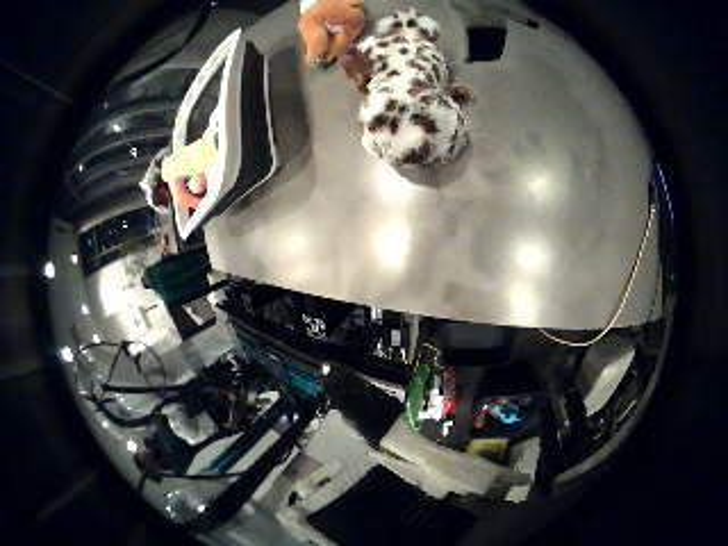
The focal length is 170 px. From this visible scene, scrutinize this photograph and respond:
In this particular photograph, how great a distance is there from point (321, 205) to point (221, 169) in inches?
5.42

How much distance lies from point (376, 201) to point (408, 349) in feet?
2.07

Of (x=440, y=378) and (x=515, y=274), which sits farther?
(x=440, y=378)

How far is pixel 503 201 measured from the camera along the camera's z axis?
0.449ft

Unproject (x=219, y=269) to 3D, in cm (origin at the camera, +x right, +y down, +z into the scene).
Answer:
(-47.9, 0.1, 47.4)

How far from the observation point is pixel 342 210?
222 mm

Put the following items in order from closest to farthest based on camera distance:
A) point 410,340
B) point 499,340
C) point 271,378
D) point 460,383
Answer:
point 271,378, point 410,340, point 499,340, point 460,383

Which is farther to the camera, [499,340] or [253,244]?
[499,340]

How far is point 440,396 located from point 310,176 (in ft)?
4.48

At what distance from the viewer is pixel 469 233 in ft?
0.54

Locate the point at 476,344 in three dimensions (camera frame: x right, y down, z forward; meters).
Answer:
(0.658, 0.431, 0.808)

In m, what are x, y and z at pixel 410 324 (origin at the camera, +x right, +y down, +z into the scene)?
(0.190, 0.211, 0.623)

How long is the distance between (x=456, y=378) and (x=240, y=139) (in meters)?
1.39

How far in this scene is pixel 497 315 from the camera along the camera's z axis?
17.2 centimetres

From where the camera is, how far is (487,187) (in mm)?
140

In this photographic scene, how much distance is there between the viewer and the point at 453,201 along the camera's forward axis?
0.16 metres

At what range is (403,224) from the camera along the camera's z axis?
0.635ft

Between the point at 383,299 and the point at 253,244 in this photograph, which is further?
the point at 253,244

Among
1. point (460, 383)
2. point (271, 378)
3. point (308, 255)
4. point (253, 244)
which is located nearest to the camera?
point (308, 255)

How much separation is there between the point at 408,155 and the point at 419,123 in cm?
2.6

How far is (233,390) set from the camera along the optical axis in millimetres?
396

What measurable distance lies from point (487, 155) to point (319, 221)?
0.23 meters

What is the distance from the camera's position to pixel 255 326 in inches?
14.01
